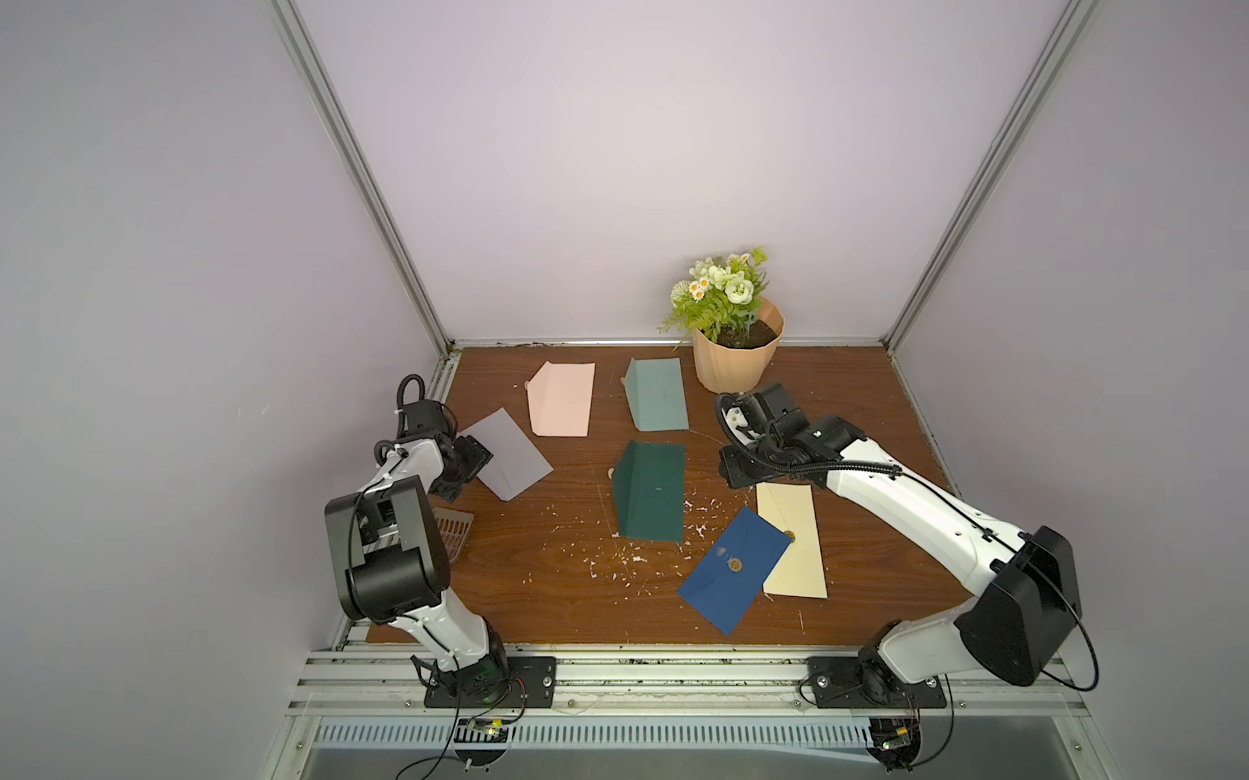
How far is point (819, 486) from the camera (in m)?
0.572
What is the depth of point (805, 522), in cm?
91.9
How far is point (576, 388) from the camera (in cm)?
114.7
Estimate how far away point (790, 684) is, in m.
0.762
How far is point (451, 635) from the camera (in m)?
0.573
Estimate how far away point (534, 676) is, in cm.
75.5
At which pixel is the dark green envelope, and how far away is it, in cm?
(649, 476), 99.9 cm
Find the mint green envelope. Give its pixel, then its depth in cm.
(656, 388), 113.6 cm
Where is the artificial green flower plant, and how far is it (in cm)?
(718, 299), 90.0 cm
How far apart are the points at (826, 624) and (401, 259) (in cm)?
111.5
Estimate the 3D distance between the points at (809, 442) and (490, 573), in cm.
63.4
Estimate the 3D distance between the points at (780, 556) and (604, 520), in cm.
33.8
